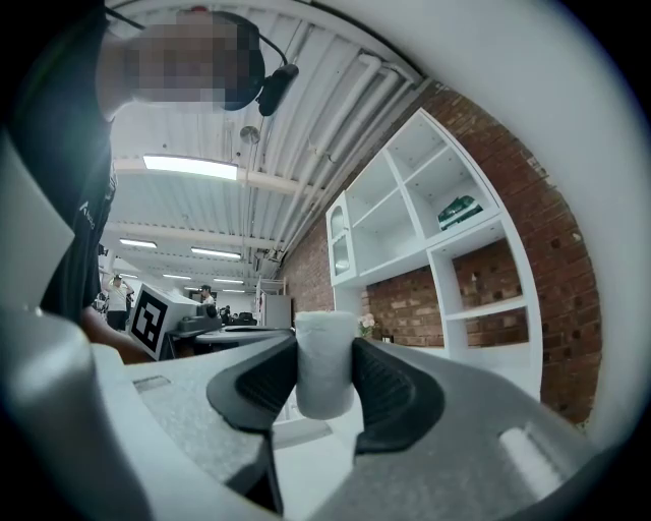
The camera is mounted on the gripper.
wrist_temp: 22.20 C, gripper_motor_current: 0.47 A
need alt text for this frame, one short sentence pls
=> A gripper holds a white object in a room with white shelving against a brick wall.
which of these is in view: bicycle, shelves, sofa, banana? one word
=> Shelves
Who's farther from the camera here, the small white cylinder at (326, 365) or pixel (377, 224)?
=> It would be pixel (377, 224).
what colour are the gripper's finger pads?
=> The finger pads are black.
depth of pixel (192, 345)
Give it in cm.
=> Estimated at 12.6cm.
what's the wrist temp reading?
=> The wrist temperature reads 22.20 C.
